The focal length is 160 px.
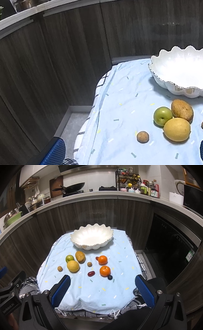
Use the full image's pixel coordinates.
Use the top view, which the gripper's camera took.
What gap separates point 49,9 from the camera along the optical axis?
2.638 feet

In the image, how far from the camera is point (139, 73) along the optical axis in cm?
59.3

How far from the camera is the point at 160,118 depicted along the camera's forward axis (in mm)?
359

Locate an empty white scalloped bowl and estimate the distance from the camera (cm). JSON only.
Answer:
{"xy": [191, 73], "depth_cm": 52.2}

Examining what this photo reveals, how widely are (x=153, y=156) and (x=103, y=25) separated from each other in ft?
2.156

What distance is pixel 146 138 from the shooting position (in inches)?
13.36

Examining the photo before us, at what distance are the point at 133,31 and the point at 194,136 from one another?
1.934ft

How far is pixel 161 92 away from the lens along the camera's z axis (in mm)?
478

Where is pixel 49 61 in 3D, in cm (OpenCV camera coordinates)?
(-32.3, -12.5, 96.6)

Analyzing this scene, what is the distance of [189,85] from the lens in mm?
472

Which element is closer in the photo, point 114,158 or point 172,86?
point 114,158

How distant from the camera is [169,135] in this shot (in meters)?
0.314

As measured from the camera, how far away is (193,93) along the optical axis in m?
0.380

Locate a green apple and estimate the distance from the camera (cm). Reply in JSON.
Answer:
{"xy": [162, 115], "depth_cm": 35.6}

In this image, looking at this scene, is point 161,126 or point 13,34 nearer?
point 161,126

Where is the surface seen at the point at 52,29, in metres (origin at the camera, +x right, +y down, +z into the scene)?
(-0.286, -0.296, 0.869)

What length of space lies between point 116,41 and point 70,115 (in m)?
0.669

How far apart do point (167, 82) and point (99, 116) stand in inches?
8.15

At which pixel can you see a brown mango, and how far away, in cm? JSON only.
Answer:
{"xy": [182, 109], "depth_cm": 36.5}

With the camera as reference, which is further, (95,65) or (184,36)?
(95,65)

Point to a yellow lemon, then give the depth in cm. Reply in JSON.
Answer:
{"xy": [176, 129], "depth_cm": 30.3}
